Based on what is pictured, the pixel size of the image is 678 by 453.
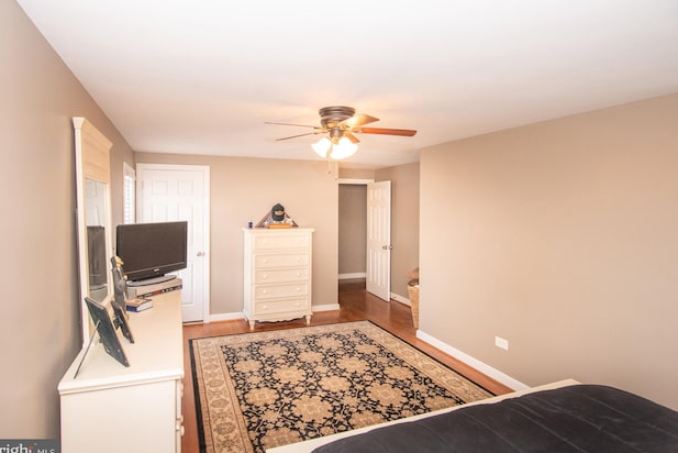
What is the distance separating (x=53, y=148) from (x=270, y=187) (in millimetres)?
3941

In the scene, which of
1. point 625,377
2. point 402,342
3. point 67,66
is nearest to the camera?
point 67,66

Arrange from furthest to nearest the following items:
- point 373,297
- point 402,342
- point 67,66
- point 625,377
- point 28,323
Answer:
point 373,297, point 402,342, point 625,377, point 67,66, point 28,323

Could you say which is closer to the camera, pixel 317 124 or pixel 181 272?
pixel 317 124

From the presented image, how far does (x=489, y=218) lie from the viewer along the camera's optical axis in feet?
12.3

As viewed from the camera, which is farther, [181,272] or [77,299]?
[181,272]

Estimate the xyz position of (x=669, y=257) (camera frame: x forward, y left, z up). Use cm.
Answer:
(242, -204, -19)

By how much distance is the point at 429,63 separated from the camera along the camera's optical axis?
1901 millimetres

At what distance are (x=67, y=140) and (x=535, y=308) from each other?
3484mm

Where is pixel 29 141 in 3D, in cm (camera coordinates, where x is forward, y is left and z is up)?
(143, 115, 32)

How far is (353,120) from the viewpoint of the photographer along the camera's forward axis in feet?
8.59

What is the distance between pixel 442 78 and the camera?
83.5 inches

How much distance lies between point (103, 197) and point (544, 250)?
333cm

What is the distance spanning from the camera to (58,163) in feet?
5.77

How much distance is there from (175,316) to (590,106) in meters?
3.21

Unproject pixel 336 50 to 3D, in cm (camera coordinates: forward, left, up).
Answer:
(175, 1, 79)

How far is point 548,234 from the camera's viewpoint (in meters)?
3.17

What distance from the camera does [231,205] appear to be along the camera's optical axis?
542 centimetres

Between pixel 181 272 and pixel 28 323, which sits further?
pixel 181 272

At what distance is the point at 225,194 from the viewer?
539 centimetres

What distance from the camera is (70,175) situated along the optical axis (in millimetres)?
1922

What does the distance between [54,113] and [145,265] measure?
5.73ft

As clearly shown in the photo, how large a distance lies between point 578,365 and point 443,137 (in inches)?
91.9
